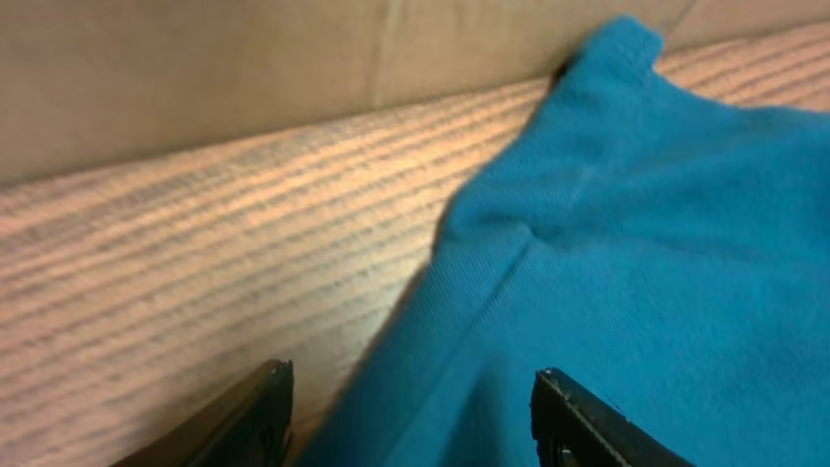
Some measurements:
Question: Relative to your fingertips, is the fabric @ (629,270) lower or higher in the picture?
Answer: higher

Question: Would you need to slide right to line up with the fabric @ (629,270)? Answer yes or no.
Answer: yes

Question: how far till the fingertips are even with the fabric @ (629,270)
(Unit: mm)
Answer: 49

